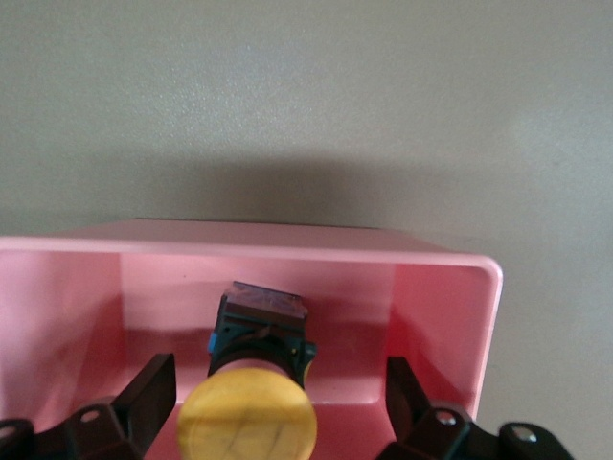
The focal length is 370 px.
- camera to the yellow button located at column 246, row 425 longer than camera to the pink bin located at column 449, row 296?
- Nope
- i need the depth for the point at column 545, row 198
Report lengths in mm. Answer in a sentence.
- Relative to the camera, the point at column 545, row 198 sits at a depth of 181 mm.
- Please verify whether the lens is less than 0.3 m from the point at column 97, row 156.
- Yep
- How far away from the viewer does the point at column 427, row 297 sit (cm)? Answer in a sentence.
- Relative to the camera, the point at column 427, row 297 sits at a depth of 14.9 cm.
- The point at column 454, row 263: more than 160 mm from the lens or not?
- Nope
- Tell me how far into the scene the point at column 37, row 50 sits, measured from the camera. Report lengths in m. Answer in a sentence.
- The distance from the camera to the point at column 37, row 50 is 0.147 m.
